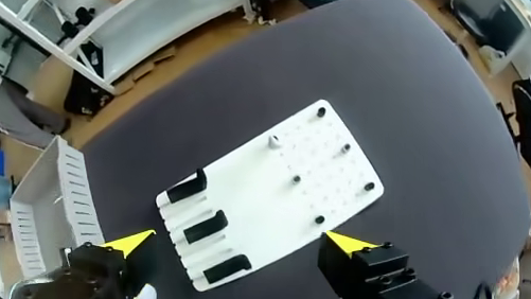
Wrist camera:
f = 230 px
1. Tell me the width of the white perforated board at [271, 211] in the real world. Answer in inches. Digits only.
6.3
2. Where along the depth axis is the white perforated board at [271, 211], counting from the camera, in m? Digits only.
0.289
